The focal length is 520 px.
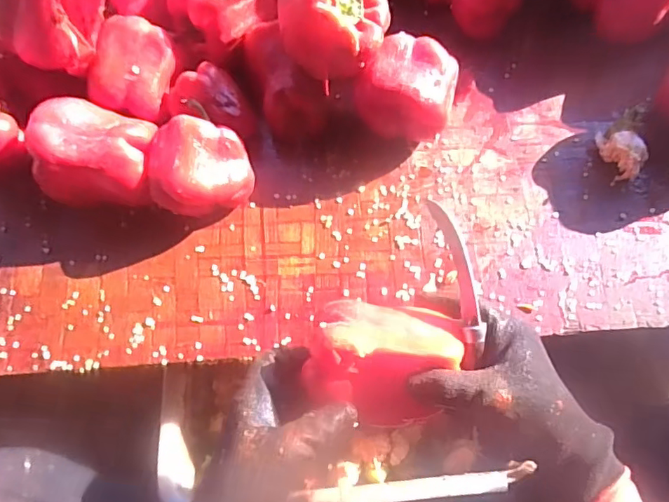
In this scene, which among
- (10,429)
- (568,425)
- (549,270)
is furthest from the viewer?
(10,429)

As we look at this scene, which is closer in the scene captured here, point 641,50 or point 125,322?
point 125,322

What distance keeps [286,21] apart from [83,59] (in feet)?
0.587

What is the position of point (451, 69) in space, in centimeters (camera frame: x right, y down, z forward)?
(10.4, -15.7, 46.0)

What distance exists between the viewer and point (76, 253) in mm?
499

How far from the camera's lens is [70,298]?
48.1cm

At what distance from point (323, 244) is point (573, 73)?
0.312 meters

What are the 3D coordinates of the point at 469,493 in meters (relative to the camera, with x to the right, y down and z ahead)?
(0.120, 0.214, 0.431)

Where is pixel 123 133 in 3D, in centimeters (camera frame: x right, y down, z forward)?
(-17.7, -9.8, 46.8)

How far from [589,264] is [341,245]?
0.224m

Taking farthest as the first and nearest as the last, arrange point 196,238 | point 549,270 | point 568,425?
point 196,238, point 549,270, point 568,425

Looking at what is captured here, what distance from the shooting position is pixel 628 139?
45.8 cm

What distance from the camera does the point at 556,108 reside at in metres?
0.513

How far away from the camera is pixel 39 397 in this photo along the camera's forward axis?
782mm

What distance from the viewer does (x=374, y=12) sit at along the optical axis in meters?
0.450

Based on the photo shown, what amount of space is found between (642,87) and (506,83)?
0.133 meters

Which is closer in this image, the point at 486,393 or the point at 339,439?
the point at 486,393

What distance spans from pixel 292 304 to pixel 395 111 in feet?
0.632

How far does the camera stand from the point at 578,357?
579 mm

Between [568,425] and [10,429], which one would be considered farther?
[10,429]

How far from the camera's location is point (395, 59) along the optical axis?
1.505ft

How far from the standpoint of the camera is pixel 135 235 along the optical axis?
1.640ft

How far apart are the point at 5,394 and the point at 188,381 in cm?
41.8
